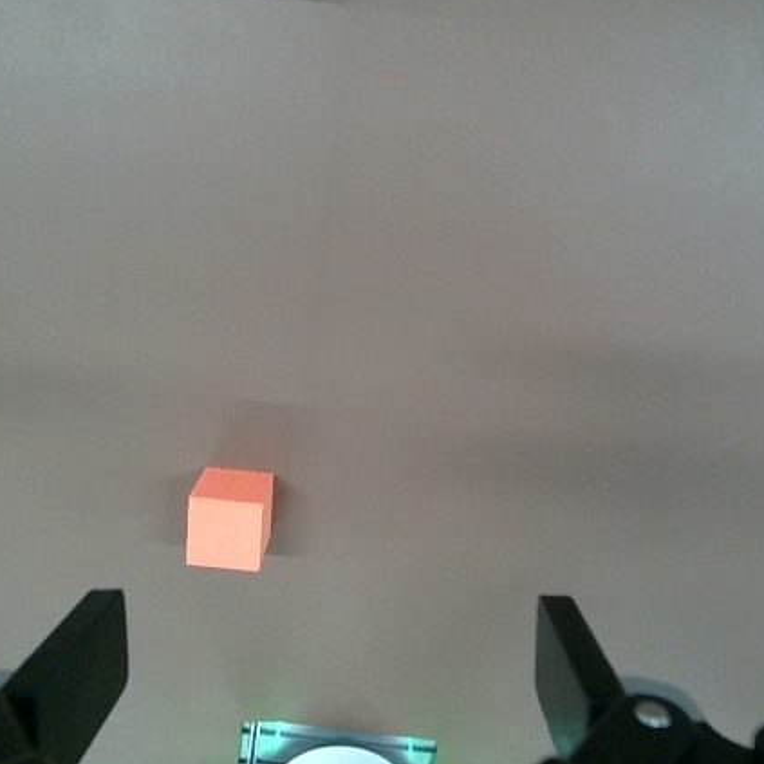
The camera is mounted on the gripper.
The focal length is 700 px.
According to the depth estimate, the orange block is 55 centimeters from the camera.
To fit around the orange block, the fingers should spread 6 centimeters.
